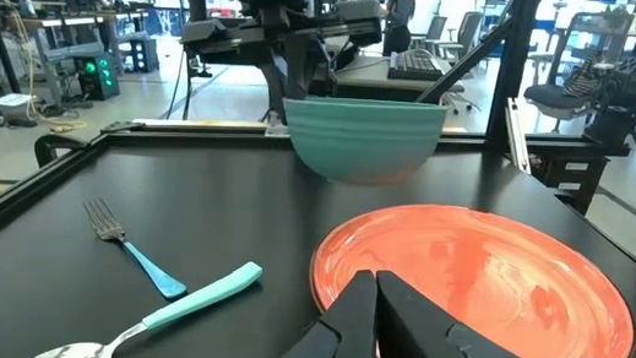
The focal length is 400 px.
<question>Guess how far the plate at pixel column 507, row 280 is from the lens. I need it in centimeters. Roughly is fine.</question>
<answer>approx. 38 centimeters</answer>
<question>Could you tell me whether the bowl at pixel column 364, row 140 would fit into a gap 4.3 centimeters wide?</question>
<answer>no</answer>
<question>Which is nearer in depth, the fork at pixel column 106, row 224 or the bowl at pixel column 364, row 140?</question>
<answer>the bowl</answer>
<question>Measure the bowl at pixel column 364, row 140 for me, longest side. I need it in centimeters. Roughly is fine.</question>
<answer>approx. 12 centimeters</answer>
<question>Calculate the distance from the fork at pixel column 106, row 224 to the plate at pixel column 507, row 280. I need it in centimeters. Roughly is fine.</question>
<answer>approx. 44 centimeters</answer>
